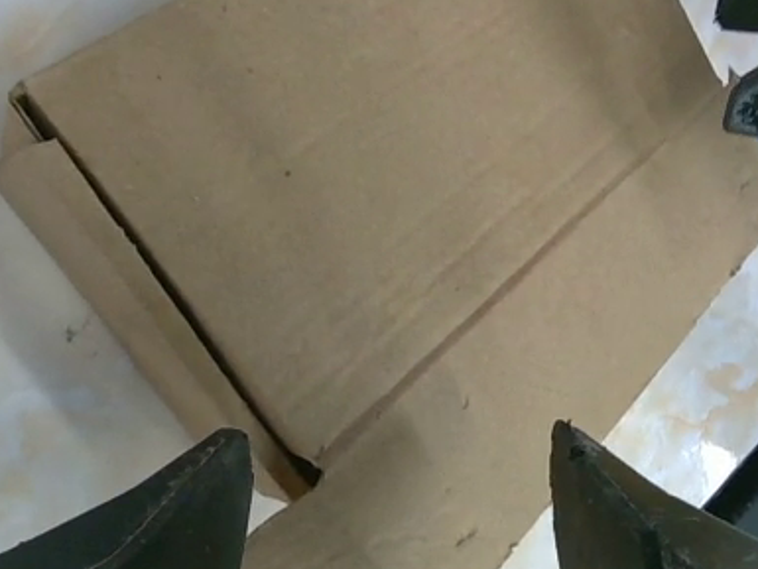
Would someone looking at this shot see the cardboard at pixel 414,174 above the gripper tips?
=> Yes.
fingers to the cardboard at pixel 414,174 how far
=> 64 millimetres away.
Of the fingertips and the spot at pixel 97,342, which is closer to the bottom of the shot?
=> The fingertips are closer to the bottom edge than the spot at pixel 97,342.
